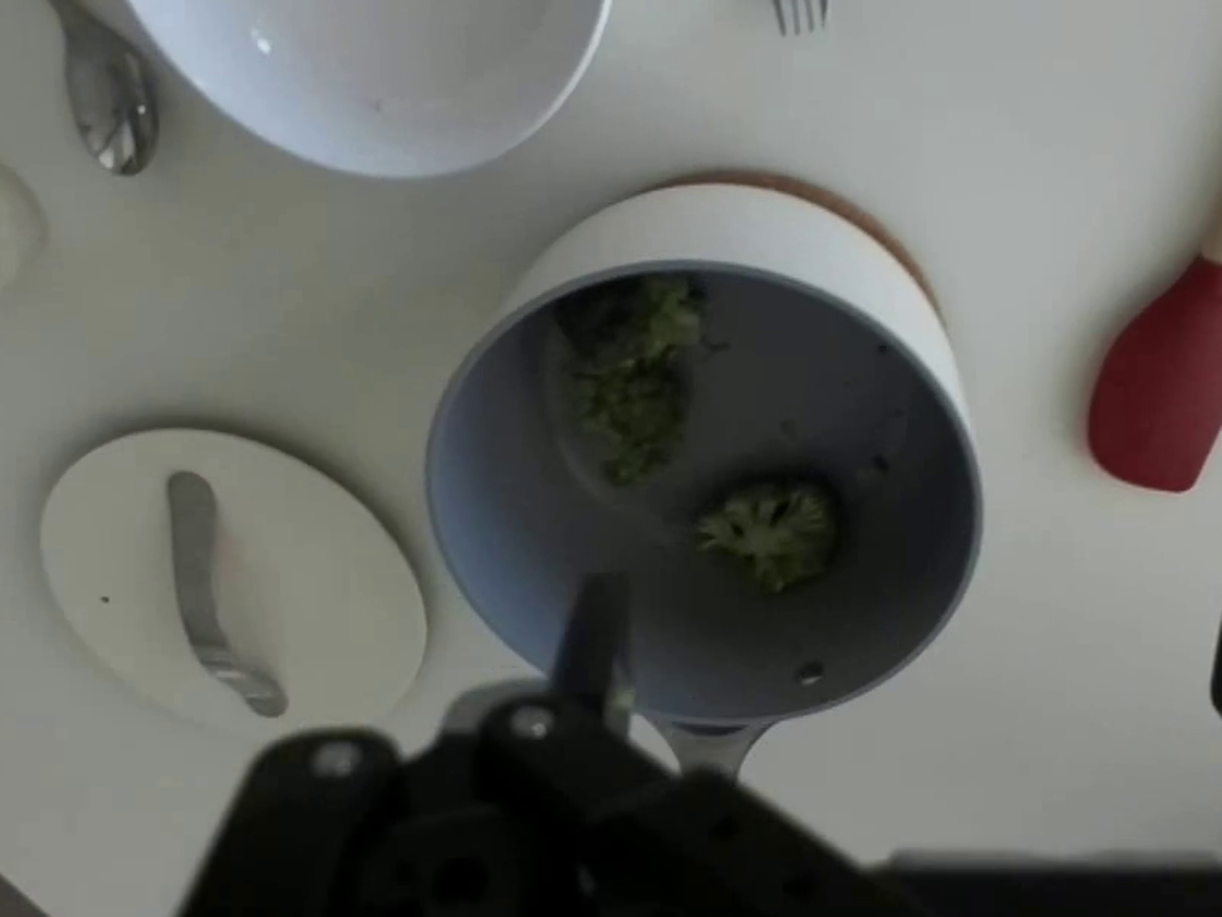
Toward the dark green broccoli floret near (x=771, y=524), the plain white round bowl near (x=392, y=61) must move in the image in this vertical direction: down.
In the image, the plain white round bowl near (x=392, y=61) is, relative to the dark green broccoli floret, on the left.
